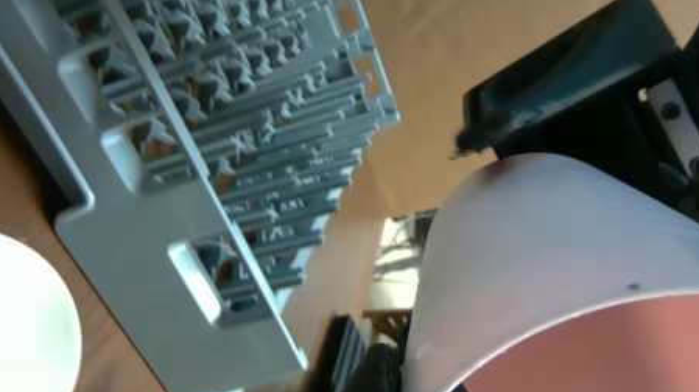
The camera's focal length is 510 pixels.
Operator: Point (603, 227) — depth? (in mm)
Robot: approx. 76 millimetres
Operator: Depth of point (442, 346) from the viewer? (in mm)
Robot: approx. 74 millimetres
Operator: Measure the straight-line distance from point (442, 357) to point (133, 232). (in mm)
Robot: approx. 264 millimetres
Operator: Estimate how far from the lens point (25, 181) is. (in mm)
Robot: approx. 297 millimetres
